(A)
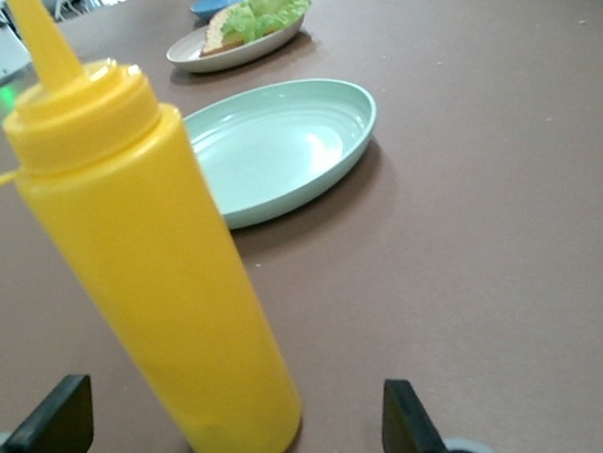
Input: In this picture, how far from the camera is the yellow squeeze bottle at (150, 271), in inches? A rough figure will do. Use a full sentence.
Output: The distance from the camera to the yellow squeeze bottle at (150, 271) comes out to 5in.
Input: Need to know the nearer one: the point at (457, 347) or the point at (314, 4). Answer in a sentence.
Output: Of the point at (457, 347) and the point at (314, 4), the lower depth value goes to the point at (457, 347).
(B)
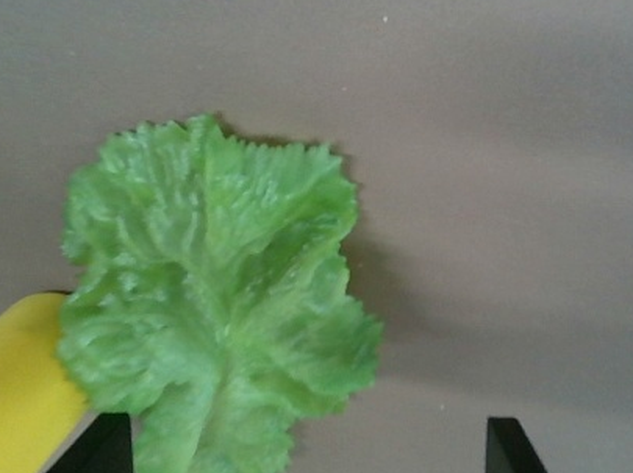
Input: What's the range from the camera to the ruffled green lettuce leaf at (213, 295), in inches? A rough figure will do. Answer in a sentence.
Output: Looking through the camera, the ruffled green lettuce leaf at (213, 295) is about 8in away.
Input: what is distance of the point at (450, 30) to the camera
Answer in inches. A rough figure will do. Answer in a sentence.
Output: Seen from the camera, the point at (450, 30) lies at a depth of 7in.
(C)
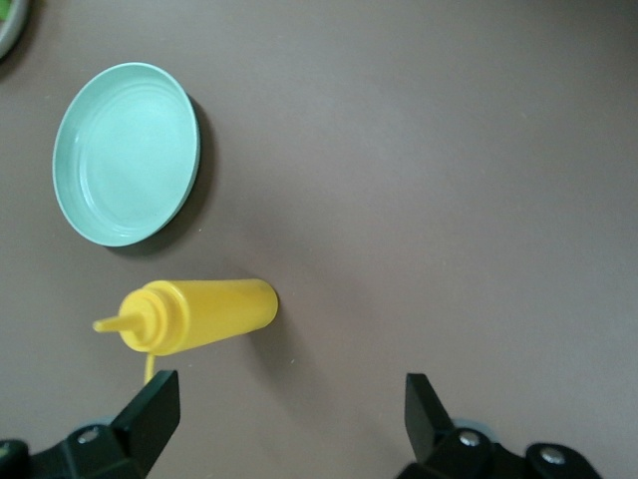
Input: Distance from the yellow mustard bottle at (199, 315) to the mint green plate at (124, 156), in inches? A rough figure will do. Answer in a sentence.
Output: Going straight from the mint green plate at (124, 156) to the yellow mustard bottle at (199, 315) covers 11in.
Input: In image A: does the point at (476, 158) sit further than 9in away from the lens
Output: yes
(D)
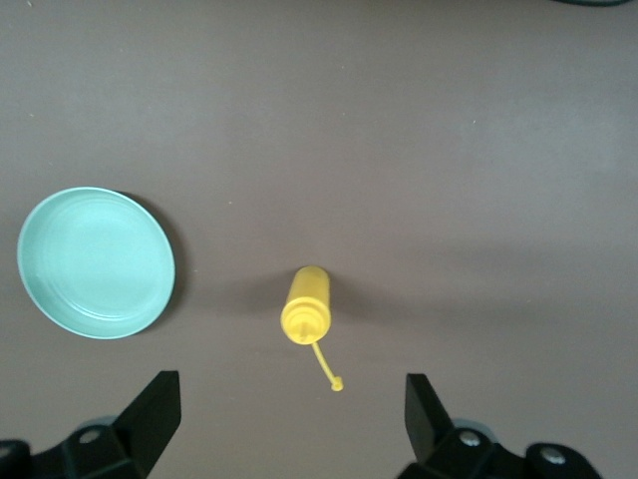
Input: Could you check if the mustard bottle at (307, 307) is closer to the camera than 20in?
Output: yes
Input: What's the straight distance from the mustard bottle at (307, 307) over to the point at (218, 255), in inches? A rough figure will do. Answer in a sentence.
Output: The point at (218, 255) lies at a distance from the mustard bottle at (307, 307) of about 7in.
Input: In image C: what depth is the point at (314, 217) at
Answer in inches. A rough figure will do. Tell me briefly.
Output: The point at (314, 217) is at a depth of 14in.
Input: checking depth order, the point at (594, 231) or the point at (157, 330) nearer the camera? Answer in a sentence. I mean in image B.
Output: The point at (594, 231) and the point at (157, 330) differ in depth, and the closer of them is the point at (594, 231).
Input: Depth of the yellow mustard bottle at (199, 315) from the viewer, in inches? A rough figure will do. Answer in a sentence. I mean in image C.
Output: The yellow mustard bottle at (199, 315) is at a depth of 10in.
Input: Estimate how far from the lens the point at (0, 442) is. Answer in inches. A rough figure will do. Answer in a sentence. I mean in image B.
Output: The distance from the camera to the point at (0, 442) is 7in.
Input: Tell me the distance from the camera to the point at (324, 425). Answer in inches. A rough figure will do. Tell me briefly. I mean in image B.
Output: The point at (324, 425) is at a depth of 10in.
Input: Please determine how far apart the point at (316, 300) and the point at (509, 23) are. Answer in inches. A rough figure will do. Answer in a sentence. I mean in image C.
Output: The distance of the point at (316, 300) from the point at (509, 23) is about 11in.
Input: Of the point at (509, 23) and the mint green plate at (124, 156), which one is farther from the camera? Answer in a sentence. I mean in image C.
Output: Of the mint green plate at (124, 156) and the point at (509, 23), the more remote from the camera is the mint green plate at (124, 156).
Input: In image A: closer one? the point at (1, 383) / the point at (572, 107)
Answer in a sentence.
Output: Looking at the point at (1, 383) and the point at (572, 107), the camera sits closer to the point at (1, 383).
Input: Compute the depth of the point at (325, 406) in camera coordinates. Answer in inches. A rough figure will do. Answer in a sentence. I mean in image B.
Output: The distance between the lens and the point at (325, 406) is 9in.
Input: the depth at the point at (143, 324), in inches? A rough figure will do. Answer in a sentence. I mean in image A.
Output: By my estimate, the point at (143, 324) is 5in from the camera.
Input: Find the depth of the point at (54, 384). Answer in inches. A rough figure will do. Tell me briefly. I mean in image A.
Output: The depth at the point at (54, 384) is 10in.
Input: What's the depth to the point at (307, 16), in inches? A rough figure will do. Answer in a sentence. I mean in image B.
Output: The camera sees the point at (307, 16) at a depth of 7in.
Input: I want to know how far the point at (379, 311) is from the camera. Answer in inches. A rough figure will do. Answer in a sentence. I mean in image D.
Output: Looking through the camera, the point at (379, 311) is about 20in away.
